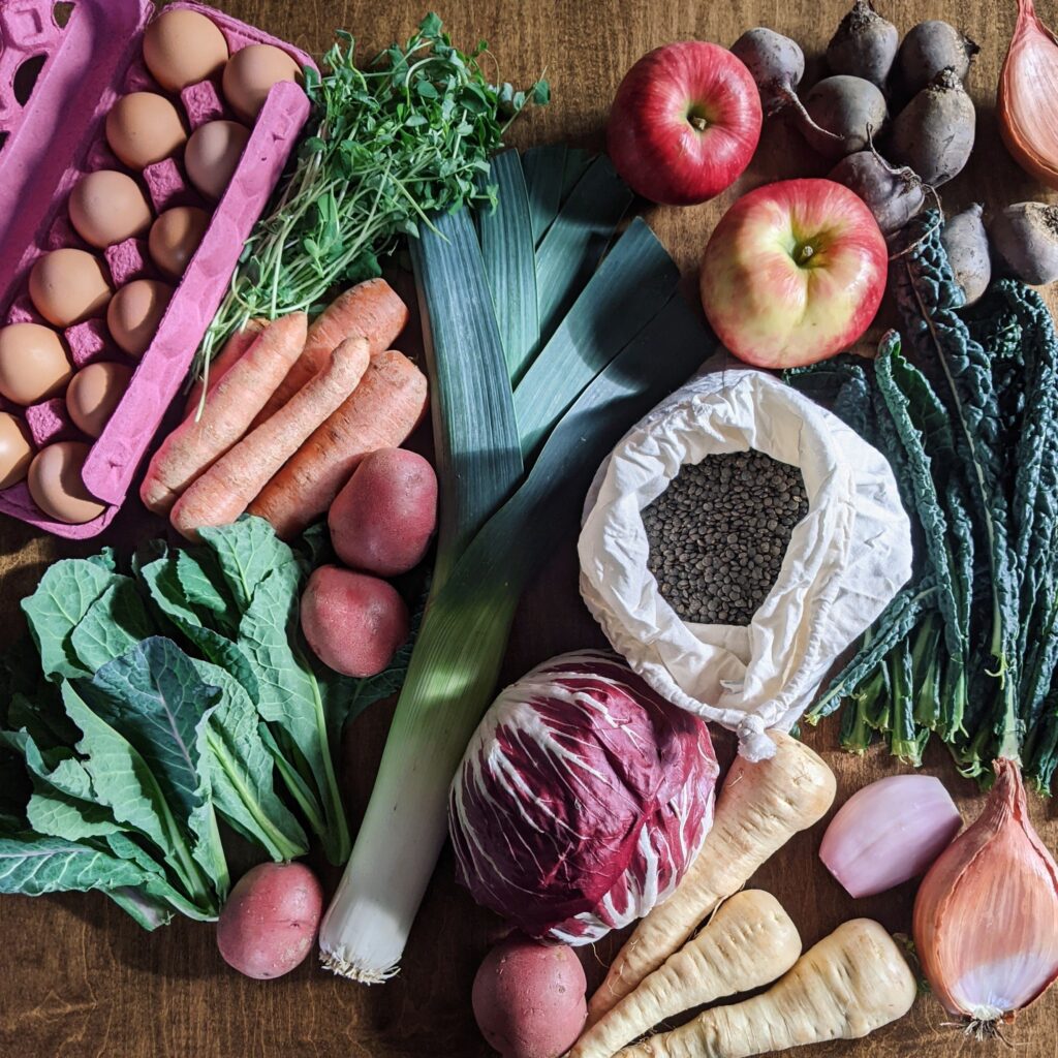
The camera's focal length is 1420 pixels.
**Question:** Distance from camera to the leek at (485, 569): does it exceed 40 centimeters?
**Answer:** yes

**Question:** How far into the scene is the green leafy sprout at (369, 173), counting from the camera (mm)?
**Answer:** 758 millimeters

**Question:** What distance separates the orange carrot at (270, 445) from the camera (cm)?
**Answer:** 78.1 centimeters

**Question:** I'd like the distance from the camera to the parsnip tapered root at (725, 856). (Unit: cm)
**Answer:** 77.8 centimeters

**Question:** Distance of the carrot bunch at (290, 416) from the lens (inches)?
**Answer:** 30.8 inches

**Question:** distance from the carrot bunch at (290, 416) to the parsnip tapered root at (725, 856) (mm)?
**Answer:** 340 millimeters

